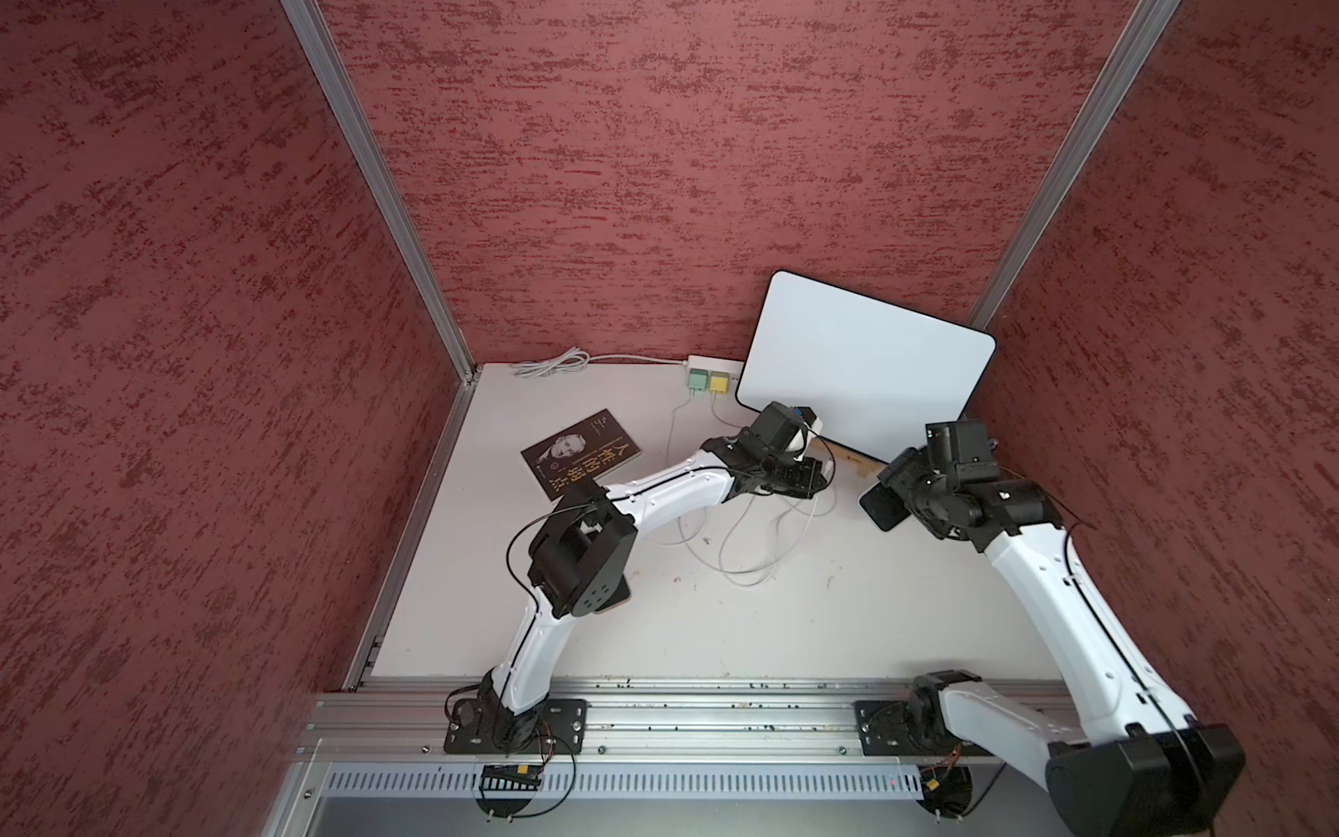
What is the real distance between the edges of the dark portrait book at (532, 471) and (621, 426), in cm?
20.8
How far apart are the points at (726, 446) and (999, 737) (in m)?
0.44
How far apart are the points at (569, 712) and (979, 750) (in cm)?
60.2
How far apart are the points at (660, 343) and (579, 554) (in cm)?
74.4
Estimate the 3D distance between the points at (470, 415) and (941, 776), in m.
1.08
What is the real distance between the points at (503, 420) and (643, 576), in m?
0.48
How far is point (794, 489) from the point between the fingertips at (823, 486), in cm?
10.4
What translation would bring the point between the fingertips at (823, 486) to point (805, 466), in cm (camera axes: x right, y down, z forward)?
-5.1, -4.2, -8.1
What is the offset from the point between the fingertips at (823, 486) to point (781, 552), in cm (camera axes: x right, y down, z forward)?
-6.2, 12.9, 5.6
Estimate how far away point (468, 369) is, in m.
1.25
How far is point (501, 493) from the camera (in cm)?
100.9
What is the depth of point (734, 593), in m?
0.89
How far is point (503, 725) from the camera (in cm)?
63.6
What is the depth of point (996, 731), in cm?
55.2
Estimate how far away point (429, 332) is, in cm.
112.3
